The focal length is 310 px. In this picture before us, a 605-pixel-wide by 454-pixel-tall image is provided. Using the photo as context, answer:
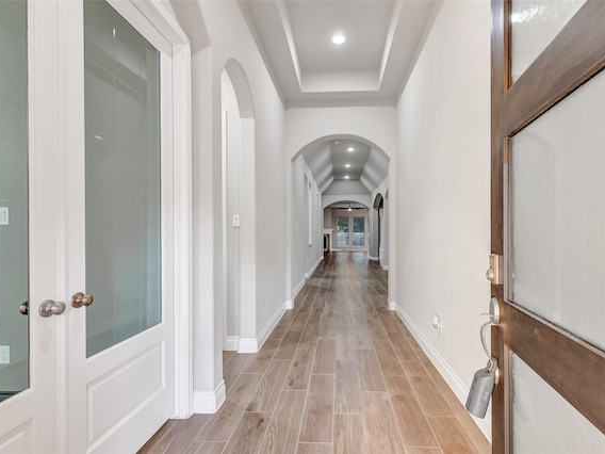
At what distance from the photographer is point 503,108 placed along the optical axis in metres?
0.89

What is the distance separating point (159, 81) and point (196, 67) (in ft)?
0.86

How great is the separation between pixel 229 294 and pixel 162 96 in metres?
1.84

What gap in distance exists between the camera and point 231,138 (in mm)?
3050

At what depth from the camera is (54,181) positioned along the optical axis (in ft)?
3.78

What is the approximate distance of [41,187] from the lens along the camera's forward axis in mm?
1112

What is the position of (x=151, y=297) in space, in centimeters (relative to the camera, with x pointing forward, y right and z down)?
(172, -81, 38)

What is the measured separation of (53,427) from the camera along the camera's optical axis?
114 cm

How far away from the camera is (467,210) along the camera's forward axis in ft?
6.25

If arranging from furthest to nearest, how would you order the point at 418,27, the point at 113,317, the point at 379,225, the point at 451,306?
1. the point at 379,225
2. the point at 418,27
3. the point at 451,306
4. the point at 113,317

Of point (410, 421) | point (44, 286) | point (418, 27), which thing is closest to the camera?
point (44, 286)

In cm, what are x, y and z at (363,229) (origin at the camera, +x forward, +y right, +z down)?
(1886, 377, 16)

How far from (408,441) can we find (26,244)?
75.1 inches

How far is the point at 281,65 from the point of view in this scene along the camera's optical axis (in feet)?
11.5

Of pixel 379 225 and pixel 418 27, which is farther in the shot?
pixel 379 225

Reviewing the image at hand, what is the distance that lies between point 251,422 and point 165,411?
0.49 meters

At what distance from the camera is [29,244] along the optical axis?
1.08 m

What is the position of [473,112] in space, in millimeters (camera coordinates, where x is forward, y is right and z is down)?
(1806, 1017, -680)

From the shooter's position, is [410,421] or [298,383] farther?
[298,383]

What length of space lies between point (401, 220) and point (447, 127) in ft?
6.07

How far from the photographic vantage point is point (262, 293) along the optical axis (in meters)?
3.18

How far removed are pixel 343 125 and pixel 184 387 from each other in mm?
3680

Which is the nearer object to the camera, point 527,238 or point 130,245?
point 527,238
